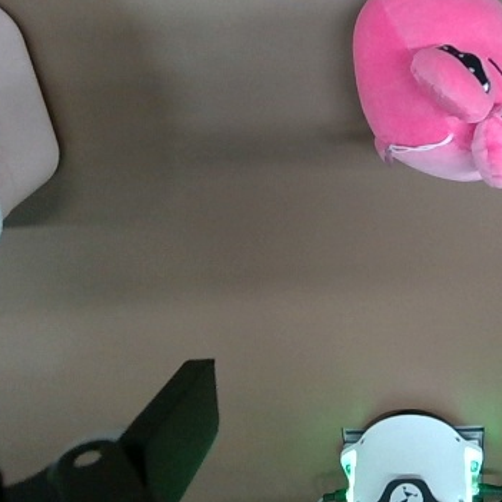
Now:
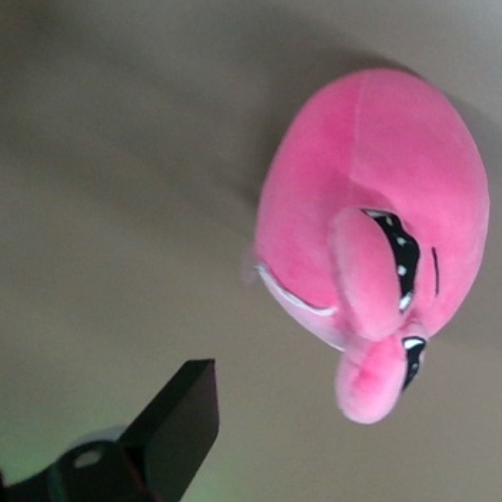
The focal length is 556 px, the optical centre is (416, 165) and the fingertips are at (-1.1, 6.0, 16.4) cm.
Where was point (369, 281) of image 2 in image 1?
[452, 77]
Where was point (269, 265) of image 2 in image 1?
[395, 142]
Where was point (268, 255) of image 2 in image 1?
[391, 137]
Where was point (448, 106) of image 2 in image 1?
out of view
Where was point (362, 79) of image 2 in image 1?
out of view
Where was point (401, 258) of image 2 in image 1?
[467, 63]
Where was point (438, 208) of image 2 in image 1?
[476, 31]
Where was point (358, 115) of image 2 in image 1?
[388, 11]
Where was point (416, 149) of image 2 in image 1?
[438, 4]
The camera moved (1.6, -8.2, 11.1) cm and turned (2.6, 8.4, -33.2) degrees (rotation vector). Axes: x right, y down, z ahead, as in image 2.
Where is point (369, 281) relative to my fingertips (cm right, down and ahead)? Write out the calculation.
Same point in image 1: (452, 77)
Lens distortion: small
Without the rotation = (452, 77) rotated by (-2.6, -8.4, 33.2) degrees = (410, 113)
Disparity in y = 113 - 281 = -168 px
Pixels from centre = 113 - 165 = -52 px
Depth = (focal length × move down - pixels from centre × move ahead) / disparity = (556 × (-8.2) - (-52) × 11.1) / (-168) = (-4559.2 - (-577.2)) / (-168) = -3982 / (-168) = 23.7 cm
Right of the camera = (x - centre x) × depth / focal length = (369 - 416) × 23.7 / 556 = -2.0 cm
Down from the camera = (y - centre y) × depth / focal length = (281 - 165) × 23.7 / 556 = 4.9 cm
From the fingertips = (right, down, depth) - fingertips = (-2.0, 4.9, 23.7) - (-1.1, 6.0, 16.4) = (-0.9, -1.1, 7.3) cm
Between the fingers? no
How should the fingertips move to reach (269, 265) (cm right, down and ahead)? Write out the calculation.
Same point in image 1: (395, 142)
Lens distortion: small
Without the rotation = (395, 142) rotated by (-2.6, -8.4, 33.2) degrees = (326, 135)
Disparity in y = 135 - 265 = -130 px
Pixels from centre = 135 - 165 = -30 px
Depth = (focal length × move down - pixels from centre × move ahead) / disparity = (556 × (-8.2) - (-30) × 11.1) / (-130) = (-4559.2 - (-333)) / (-130) = -4226.2 / (-130) = 32.5 cm
Right of the camera = (x - centre x) × depth / focal length = (269 - 416) × 32.5 / 556 = -8.6 cm
Down from the camera = (y - centre y) × depth / focal length = (265 - 165) × 32.5 / 556 = 5.8 cm
From the fingertips = (right, down, depth) - fingertips = (-8.6, 5.8, 32.5) - (-1.1, 6.0, 16.4) = (-7.5, -0.2, 16.1) cm
Between the fingers? no
